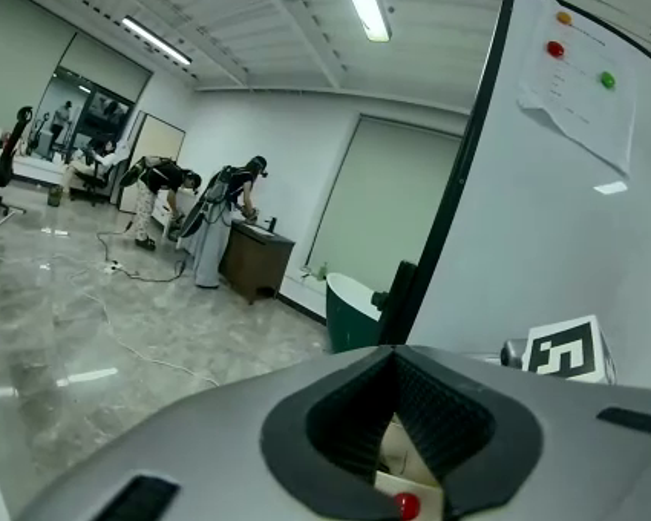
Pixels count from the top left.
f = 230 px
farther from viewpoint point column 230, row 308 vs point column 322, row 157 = Point column 322, row 157
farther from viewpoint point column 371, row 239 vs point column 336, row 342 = Point column 371, row 239
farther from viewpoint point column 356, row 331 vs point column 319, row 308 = Point column 319, row 308
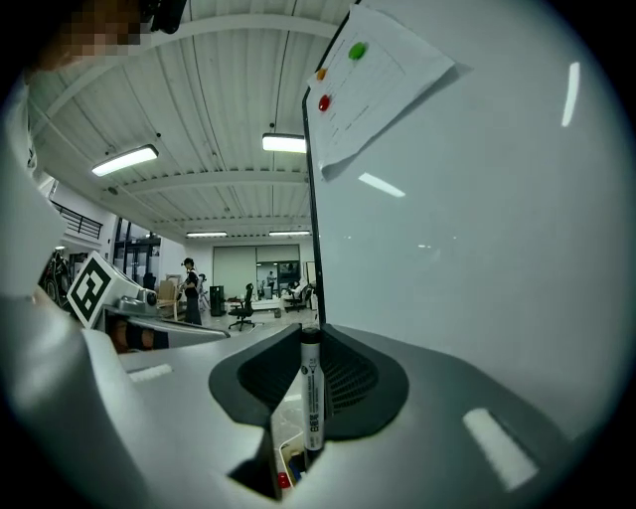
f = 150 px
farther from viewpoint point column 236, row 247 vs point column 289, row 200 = Point column 236, row 247
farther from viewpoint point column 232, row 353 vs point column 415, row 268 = Point column 415, row 268
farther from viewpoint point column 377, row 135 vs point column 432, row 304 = Point column 377, row 135
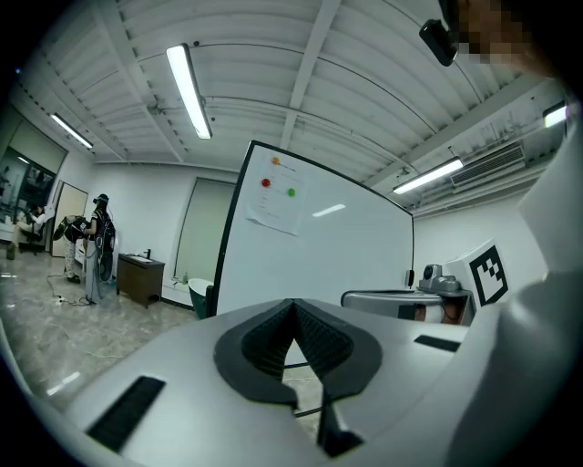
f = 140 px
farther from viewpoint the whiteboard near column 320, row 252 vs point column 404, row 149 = Point column 404, row 149
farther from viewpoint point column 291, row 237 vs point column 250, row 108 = Point column 250, row 108
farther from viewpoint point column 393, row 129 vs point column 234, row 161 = Point column 234, row 161
